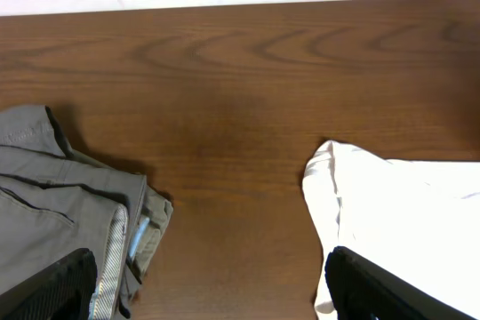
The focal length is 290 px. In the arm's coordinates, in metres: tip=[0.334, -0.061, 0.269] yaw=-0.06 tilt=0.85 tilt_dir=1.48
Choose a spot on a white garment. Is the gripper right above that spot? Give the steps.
White garment: pixel (402, 210)
Going straight down, the gripper lands at: (202, 274)
Error right in the image: about 0.264 m
Error up in the image: about 0.082 m
Image right, in the arm's axes = (cos(yaw), sin(yaw)) = (cos(-0.06), sin(-0.06)) = (0.998, -0.060)
Image up, in the arm's axes = (-sin(yaw), cos(yaw)) = (0.060, 0.998)
Move = error right * image right + error up * image up = 0.264 * (0.998, -0.060) + 0.082 * (0.060, 0.998) = (0.268, 0.066) m
Goal = tip + move = (0.334, -0.061) + (0.268, 0.066) = (0.602, 0.005) m
Distance to move = sqrt(0.268^2 + 0.066^2) = 0.276 m
Lined up (within 0.02 m)? 0.276 >= 0.02, so no
